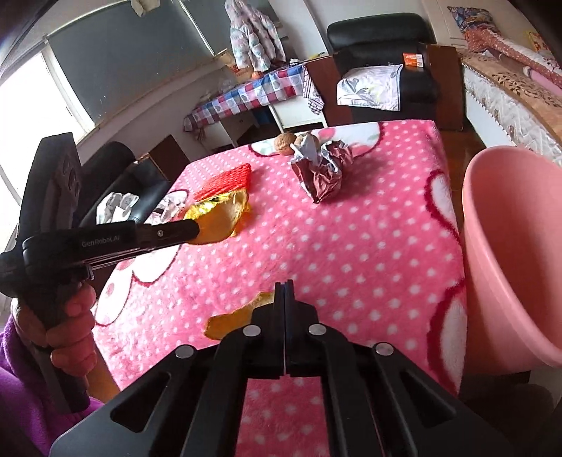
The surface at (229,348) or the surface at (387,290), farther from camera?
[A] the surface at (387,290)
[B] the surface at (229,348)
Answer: [A]
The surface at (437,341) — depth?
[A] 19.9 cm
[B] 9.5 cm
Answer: [B]
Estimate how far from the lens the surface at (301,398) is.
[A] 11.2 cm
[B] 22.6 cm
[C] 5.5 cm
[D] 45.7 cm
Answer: [A]
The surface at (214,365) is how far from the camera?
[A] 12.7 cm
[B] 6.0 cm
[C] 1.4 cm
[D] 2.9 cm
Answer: [B]
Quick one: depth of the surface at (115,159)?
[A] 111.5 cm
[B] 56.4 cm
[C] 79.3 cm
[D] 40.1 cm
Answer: [A]
